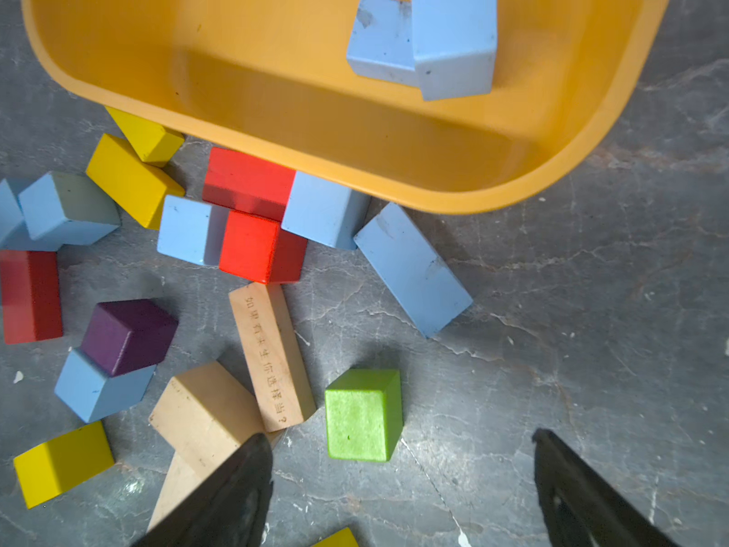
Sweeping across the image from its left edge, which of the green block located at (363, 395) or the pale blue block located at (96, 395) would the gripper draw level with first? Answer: the pale blue block
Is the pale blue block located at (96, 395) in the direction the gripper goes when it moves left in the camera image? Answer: yes
